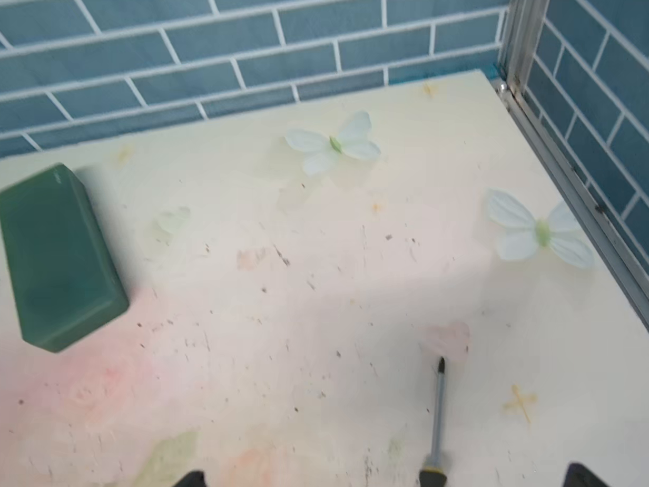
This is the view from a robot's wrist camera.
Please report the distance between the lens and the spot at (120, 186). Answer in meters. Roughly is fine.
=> About 0.45m
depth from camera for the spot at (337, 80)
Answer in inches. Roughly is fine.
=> About 20in
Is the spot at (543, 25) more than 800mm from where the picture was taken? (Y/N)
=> N
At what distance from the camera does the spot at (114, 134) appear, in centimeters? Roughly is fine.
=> About 53cm
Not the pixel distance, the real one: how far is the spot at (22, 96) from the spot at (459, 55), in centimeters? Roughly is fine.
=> About 54cm
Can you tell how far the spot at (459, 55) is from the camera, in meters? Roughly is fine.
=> About 0.49m
